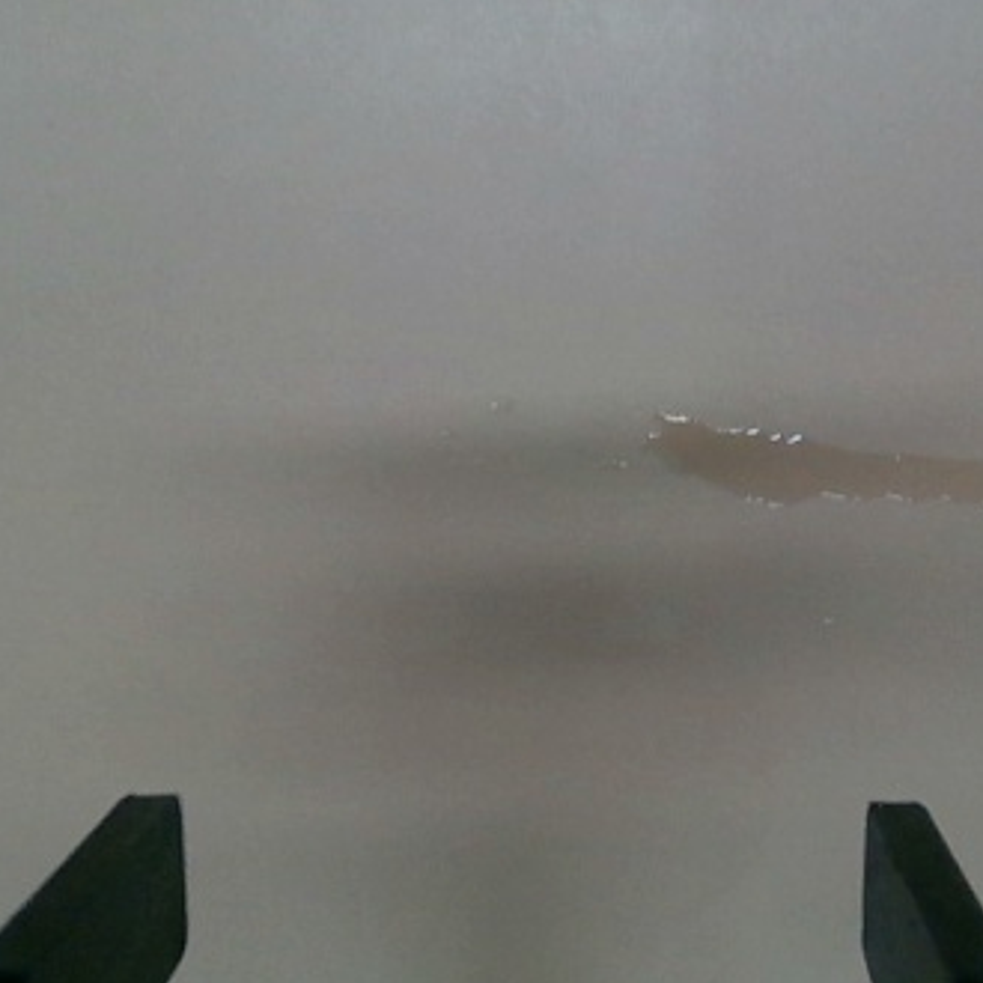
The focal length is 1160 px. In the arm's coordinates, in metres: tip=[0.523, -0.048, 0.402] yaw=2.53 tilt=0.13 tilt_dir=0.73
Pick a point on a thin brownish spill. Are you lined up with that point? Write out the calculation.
Thin brownish spill: pixel (761, 466)
Where the gripper would land: (605, 340)
Gap right in the image ≈ 0.076 m
Gap up in the image ≈ -0.065 m
Image right, in the arm's axes = (cos(yaw), sin(yaw)) = (cos(2.53), sin(2.53)) = (-0.819, 0.574)
Image up, in the arm's axes = (-sin(yaw), cos(yaw)) = (-0.574, -0.819)
Move = gap right * image right + gap up * image up = 0.076 * (-0.819, 0.574) + (-0.065) * (-0.574, -0.819) = (-0.025, 0.097) m
Target = tip + move = (0.523, -0.048) + (-0.025, 0.097) = (0.498, 0.049) m
Distance to move = sqrt((-0.025)^2 + 0.097^2) = 0.100 m
Lined up (within 0.02 m)? 0.100 >= 0.02, so no
